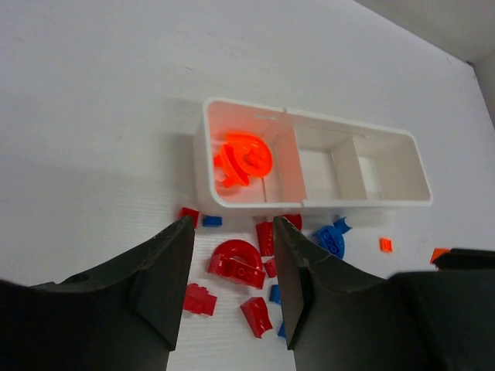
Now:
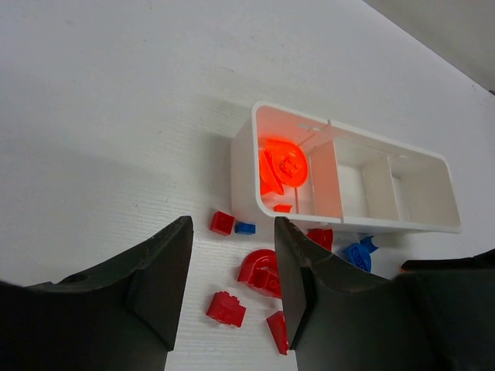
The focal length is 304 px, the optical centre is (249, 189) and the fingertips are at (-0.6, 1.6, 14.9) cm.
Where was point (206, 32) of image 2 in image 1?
[162, 34]
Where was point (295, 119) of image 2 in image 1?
[250, 111]
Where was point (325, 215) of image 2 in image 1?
[293, 201]
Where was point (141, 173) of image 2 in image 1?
[105, 178]
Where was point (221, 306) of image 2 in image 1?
[191, 297]
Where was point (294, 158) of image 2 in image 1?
[257, 148]
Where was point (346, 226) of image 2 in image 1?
[315, 209]
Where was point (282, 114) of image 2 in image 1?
[235, 107]
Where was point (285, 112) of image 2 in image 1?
[238, 105]
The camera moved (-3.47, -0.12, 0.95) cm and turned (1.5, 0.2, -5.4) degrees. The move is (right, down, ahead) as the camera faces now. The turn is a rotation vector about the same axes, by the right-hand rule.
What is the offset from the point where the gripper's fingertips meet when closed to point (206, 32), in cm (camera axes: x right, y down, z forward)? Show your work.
In image 1: (162, 34)
Lens distortion: small
Corrected for the turn = (162, 34) rotated by (-1.5, -0.2, 5.4) degrees = (176, 36)
Disparity in x = 176 − 206 = -30 px
Pixels from centre = 176 − 249 = -73 px
Depth = (focal length × move right − pixels from centre × move ahead) / disparity = (304 × (-3.47) − (-73) × 0.95) / (-30) = (-1054.88 − (-69.35)) / (-30) = -985.53 / (-30) = 32.9 cm
Right of the camera ≈ -4.7 cm
Down from the camera ≈ -17.2 cm
Offset = (right, down, depth) − fingertips = (-4.7, -17.2, 32.9) − (-0.6, 1.6, 14.9) = (-4.1, -18.8, 18.0) cm
Between the fingers? no
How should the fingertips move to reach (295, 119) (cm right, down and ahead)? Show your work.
In image 1: (250, 111)
Lens distortion: small
Corrected for the turn = (250, 111) rotated by (-1.5, -0.2, 5.4) degrees = (256, 120)
Disparity in x = 256 − 295 = -39 px
Pixels from centre = 256 − 249 = 7 px
Depth = (focal length × move right − pixels from centre × move ahead) / disparity = (304 × (-3.47) − 7 × 0.95) / (-39) = (-1054.88 − 6.65) / (-39) = -1061.53 / (-39) = 27.2 cm
Right of the camera = (x − centre x) × depth / focal length = (295 − 249) × 27.2 / 304 = 4.1 cm
Down from the camera = (y − centre y) × depth / focal length = (119 − 189) × 27.2 / 304 = -6.3 cm
Offset = (right, down, depth) − fingertips = (4.1, -6.3, 27.2) − (-0.6, 1.6, 14.9) = (4.7, -7.9, 12.3) cm
Between the fingers? no
